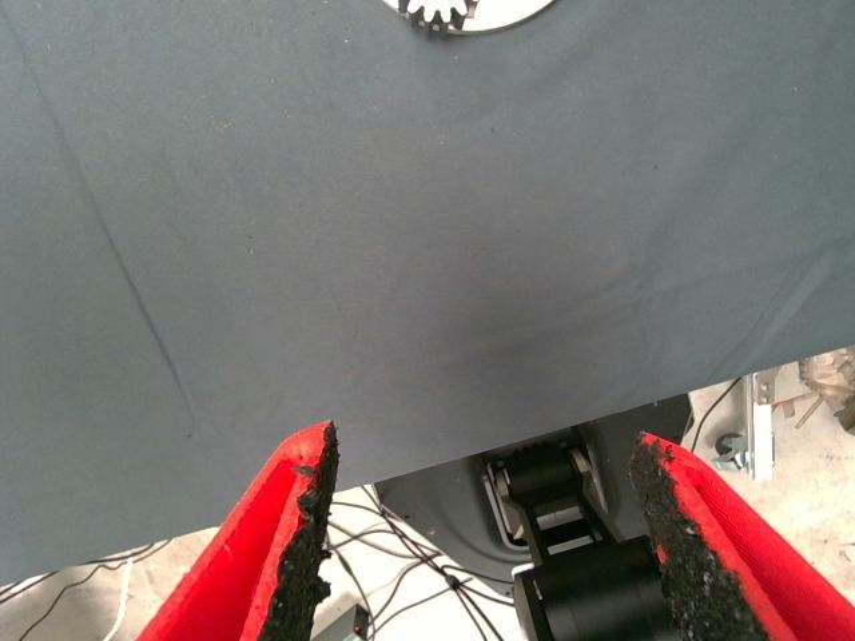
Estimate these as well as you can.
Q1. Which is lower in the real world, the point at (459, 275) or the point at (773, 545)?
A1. the point at (459, 275)

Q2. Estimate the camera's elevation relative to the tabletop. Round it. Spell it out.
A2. twelve inches

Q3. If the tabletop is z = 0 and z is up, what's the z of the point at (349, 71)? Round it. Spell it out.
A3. zero inches

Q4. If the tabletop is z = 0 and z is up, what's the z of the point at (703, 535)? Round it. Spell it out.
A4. ten inches

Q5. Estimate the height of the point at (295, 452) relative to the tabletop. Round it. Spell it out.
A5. nine inches

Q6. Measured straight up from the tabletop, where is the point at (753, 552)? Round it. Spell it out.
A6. ten inches

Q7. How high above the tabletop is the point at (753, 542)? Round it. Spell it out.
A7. ten inches

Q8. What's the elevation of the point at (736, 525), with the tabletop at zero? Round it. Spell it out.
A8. nine inches

